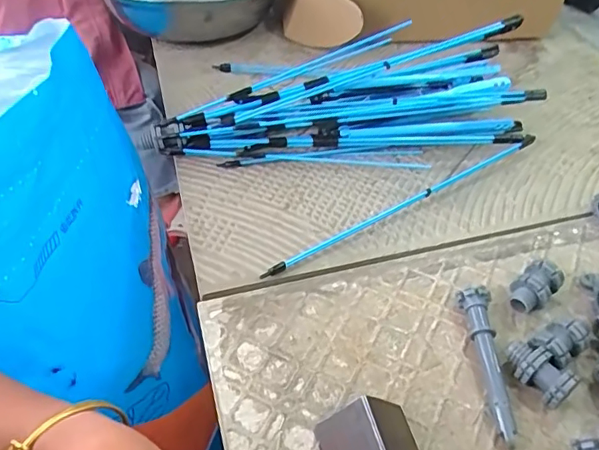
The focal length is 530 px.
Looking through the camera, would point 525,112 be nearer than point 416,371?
No

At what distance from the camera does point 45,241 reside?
401mm

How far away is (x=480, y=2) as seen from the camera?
538mm

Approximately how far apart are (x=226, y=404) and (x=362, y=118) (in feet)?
0.82

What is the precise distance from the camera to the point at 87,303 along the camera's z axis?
1.476 ft

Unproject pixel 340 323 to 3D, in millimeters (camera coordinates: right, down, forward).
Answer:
(26, 63, 333)

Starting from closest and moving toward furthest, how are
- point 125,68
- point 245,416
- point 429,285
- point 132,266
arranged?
point 245,416
point 429,285
point 132,266
point 125,68

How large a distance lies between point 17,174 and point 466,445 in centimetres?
33.1

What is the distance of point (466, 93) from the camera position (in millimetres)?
433

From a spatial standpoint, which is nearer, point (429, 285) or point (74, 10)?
point (429, 285)

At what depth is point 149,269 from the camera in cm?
55.5

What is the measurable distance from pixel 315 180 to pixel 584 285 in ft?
0.67

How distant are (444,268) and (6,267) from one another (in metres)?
0.30

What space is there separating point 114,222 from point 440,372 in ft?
1.08

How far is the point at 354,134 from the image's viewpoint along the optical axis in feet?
1.43

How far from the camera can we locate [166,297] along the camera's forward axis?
1.957ft

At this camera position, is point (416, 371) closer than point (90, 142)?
Yes

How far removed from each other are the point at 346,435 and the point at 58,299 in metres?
0.27

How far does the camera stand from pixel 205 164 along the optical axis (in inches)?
16.85

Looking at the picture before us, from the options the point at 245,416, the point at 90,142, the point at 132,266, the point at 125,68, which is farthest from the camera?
the point at 125,68

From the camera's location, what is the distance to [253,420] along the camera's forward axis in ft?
0.94

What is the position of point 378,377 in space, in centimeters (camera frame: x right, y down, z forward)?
(4.6, 8.9, 30.8)

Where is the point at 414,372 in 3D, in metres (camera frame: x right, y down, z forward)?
(0.068, 0.087, 0.310)
